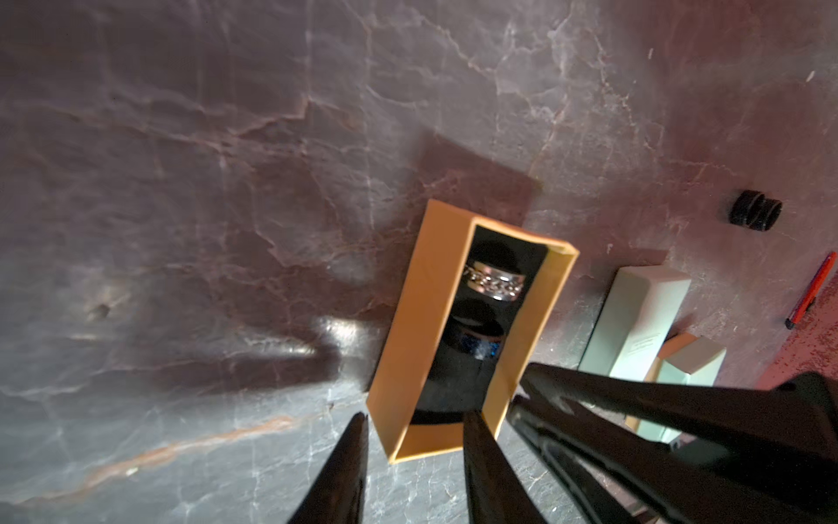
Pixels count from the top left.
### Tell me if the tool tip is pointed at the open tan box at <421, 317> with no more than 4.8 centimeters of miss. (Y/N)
Y.

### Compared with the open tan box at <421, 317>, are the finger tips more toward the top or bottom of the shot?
Bottom.

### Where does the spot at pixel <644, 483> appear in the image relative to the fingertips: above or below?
Below.

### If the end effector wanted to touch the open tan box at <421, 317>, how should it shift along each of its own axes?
Right by 0.2 centimeters, then up by 3.1 centimeters, then forward by 1.3 centimeters.

